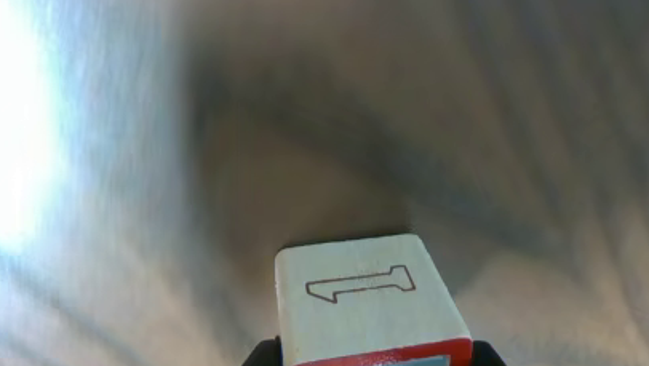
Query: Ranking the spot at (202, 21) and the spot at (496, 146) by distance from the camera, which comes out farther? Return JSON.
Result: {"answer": "spot at (496, 146)"}
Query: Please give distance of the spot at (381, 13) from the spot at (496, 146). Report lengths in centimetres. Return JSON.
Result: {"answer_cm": 3.7}
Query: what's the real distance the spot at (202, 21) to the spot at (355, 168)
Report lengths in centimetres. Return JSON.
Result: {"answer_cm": 3.7}
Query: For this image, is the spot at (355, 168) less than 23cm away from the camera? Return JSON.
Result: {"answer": true}
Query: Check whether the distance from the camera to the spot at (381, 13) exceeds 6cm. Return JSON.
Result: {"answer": true}
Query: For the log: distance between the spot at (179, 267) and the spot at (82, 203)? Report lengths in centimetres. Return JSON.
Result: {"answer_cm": 2.1}
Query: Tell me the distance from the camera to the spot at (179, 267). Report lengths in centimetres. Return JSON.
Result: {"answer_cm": 10.0}
